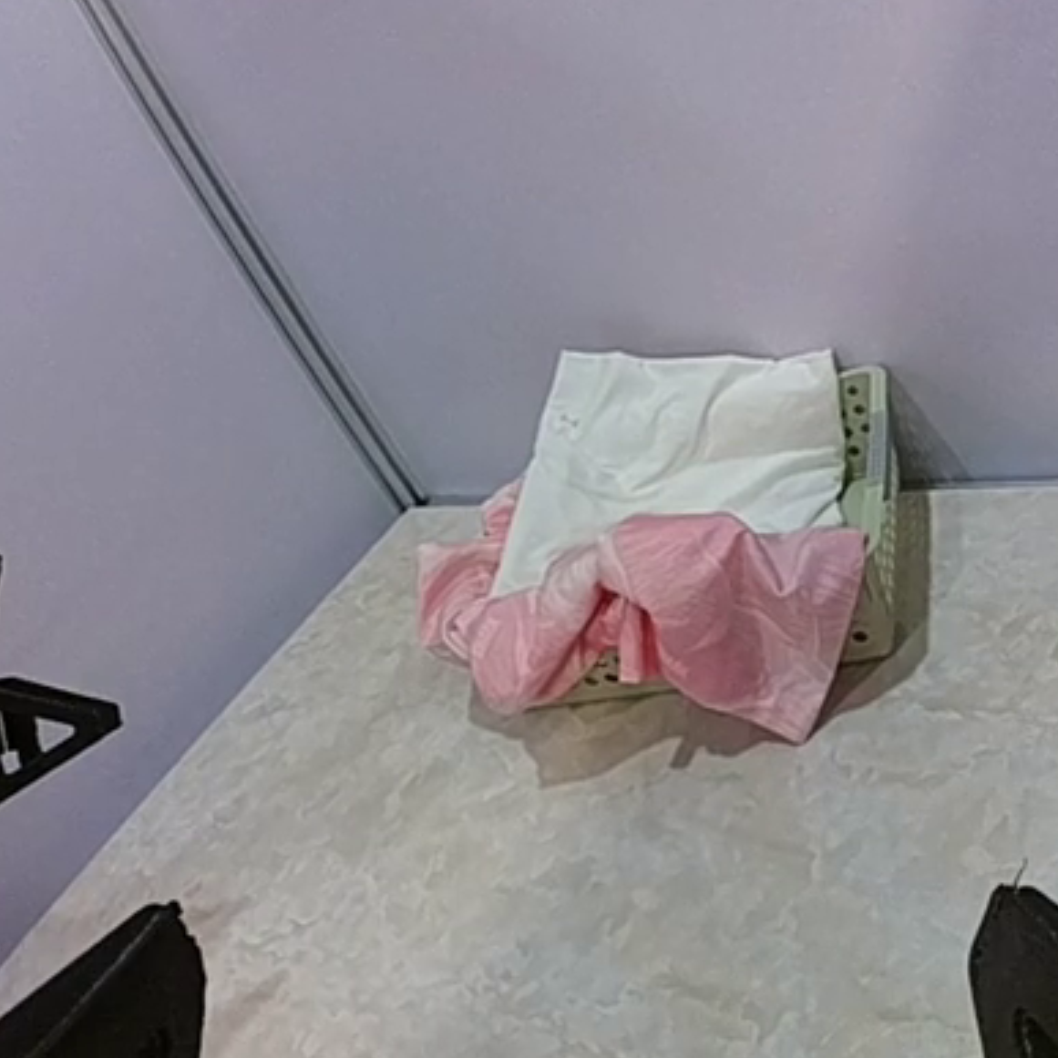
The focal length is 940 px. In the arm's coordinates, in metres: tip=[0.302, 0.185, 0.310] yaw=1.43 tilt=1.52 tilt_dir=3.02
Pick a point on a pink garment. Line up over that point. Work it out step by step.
Pink garment: at (717, 611)
Spot straight below the gripper: below the image
Offset right in the image ~ -0.023 m
Offset up in the image ~ 0.336 m
Image right, in the arm's axes = (cos(yaw), sin(yaw)) = (cos(1.43), sin(1.43)) = (0.140, 0.990)
Image up, in the arm's axes = (-sin(yaw), cos(yaw)) = (-0.990, 0.140)
Move = offset right * image right + offset up * image up = -0.023 * (0.140, 0.990) + 0.336 * (-0.990, 0.140) = (-0.336, 0.024) m
Target = tip + move = (0.302, 0.185) + (-0.336, 0.024) = (-0.034, 0.209) m
Distance to move = sqrt((-0.336)**2 + 0.024**2) = 0.337 m
Lined up to begin with (within 0.02 m)? 0.337 >= 0.02, so no
